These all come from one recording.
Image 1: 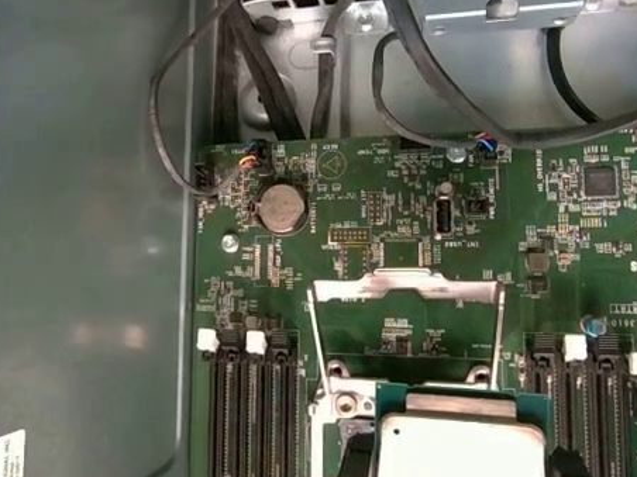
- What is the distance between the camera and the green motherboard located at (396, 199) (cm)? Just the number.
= 22.3
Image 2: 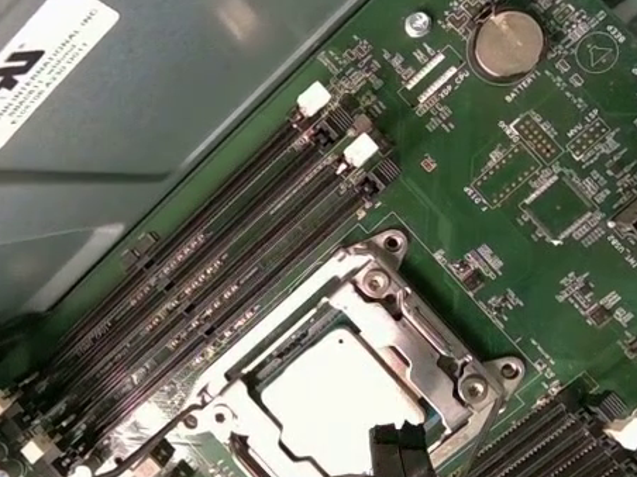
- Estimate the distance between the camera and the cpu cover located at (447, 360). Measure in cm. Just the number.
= 18.1
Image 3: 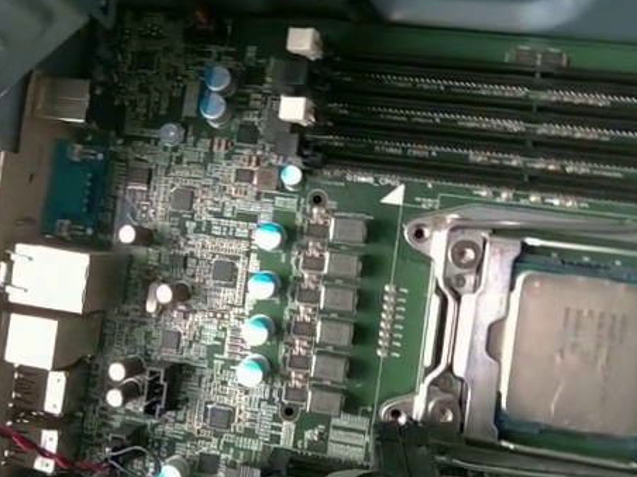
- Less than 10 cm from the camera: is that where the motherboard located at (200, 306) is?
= No
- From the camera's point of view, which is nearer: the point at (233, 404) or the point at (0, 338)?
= point at (0, 338)
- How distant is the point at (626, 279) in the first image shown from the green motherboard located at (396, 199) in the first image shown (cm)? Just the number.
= 8.7
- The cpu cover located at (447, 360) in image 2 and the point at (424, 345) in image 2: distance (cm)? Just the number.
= 1.0
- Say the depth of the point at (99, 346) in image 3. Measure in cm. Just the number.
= 17.6
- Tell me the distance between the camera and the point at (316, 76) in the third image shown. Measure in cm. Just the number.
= 15.9
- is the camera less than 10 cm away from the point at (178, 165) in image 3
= No
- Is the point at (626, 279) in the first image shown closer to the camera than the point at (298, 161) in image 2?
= No
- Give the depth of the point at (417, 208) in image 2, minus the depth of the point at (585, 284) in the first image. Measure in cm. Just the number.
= -2.9
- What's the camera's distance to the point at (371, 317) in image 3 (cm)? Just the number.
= 17.0
